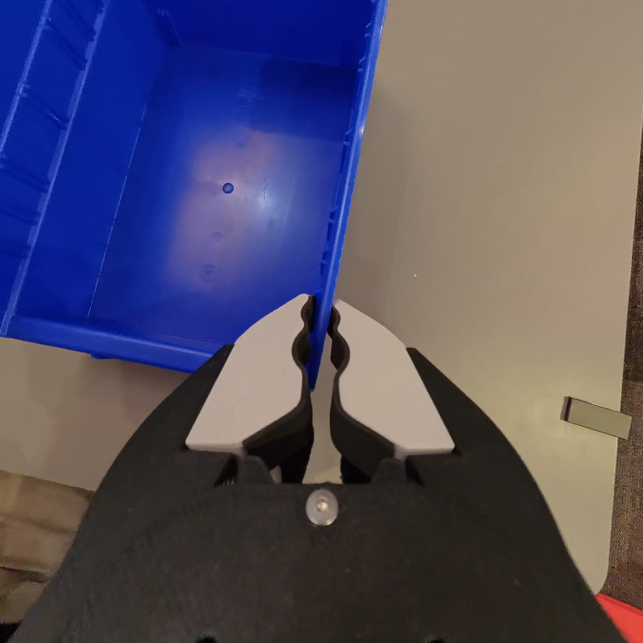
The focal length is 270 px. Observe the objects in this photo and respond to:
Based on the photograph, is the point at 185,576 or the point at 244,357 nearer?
the point at 185,576

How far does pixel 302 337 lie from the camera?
9.8 centimetres

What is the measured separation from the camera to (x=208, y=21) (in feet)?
0.732

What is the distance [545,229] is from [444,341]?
0.125 metres

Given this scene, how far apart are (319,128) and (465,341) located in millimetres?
214

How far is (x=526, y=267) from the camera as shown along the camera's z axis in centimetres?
21.7

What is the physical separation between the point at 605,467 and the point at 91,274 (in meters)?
0.419

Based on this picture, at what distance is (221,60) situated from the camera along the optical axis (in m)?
0.240

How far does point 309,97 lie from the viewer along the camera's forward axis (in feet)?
0.763

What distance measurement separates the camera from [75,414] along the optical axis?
0.217 m

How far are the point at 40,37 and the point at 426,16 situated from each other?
29.5 cm

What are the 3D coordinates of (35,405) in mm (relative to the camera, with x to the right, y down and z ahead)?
(-233, 68, 219)

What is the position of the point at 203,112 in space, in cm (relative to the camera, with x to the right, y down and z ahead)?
(-10.2, -18.2, 23.5)

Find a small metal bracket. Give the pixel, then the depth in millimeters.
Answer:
(595, 417), 201 millimeters

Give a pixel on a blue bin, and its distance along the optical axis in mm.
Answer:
(351, 174), 126 mm

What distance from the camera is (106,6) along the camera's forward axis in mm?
190

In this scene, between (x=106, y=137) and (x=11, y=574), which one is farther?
(x=11, y=574)

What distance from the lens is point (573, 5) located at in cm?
24.0

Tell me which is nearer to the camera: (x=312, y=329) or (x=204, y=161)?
(x=312, y=329)
